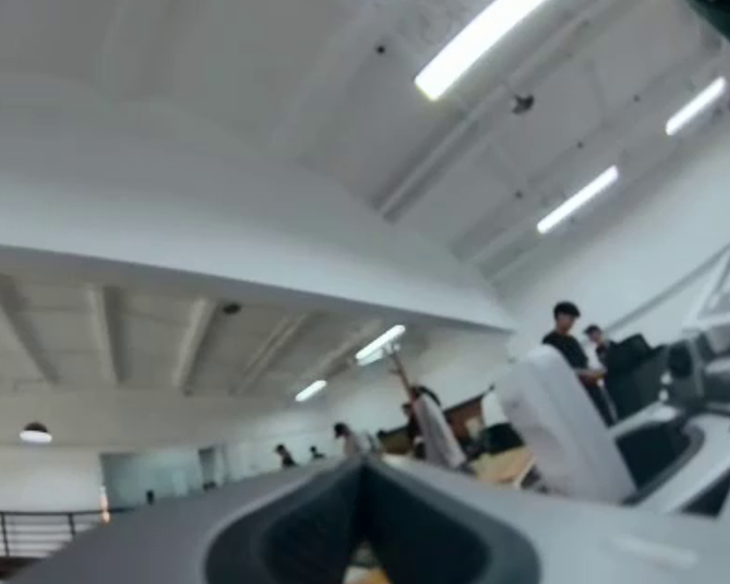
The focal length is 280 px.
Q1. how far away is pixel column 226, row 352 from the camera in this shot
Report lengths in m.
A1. Close to 4.672m.

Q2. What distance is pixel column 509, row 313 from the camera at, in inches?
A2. The depth is 183.5in.

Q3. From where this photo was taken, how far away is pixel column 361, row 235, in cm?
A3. 260.6cm.

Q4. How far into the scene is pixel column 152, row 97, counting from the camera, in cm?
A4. It's roughly 166.3cm from the lens.

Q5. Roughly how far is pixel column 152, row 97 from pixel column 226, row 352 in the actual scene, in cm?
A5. Around 411.2cm, point to point.

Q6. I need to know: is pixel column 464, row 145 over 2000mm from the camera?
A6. Yes.

